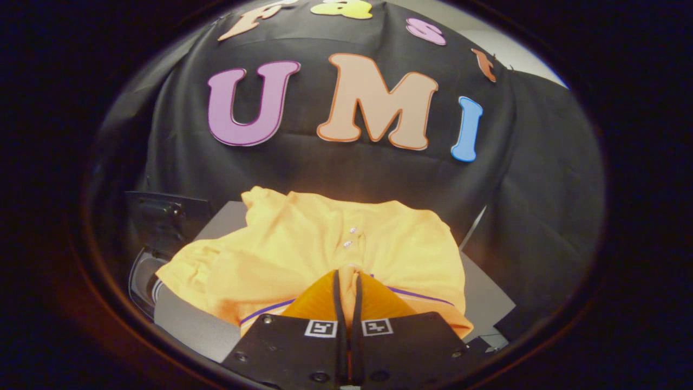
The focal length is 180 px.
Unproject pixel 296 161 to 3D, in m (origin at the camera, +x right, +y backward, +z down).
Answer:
(-0.146, -0.457, -0.126)

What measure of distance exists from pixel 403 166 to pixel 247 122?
1.542ft

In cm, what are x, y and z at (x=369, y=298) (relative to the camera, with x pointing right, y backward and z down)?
(1.2, -9.9, 7.1)

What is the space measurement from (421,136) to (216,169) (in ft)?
2.03

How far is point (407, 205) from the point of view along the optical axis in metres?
0.56

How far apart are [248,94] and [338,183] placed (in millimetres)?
403

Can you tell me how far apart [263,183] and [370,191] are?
318 millimetres

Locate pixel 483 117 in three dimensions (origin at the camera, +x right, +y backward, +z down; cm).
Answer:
(47.2, -42.4, -34.6)

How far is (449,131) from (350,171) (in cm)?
34.3

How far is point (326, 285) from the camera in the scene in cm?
11.5

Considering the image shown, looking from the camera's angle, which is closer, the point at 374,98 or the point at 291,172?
the point at 374,98

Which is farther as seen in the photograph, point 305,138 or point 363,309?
point 305,138

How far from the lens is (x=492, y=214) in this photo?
0.59 meters

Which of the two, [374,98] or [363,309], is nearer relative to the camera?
[363,309]

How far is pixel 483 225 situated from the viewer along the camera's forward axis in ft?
2.07

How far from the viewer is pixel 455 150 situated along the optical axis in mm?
477

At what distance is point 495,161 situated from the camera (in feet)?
1.69

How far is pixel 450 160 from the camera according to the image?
496 millimetres

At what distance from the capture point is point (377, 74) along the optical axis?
33.4 centimetres

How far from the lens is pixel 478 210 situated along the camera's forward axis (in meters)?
0.62

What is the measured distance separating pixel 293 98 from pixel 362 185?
1.117 feet
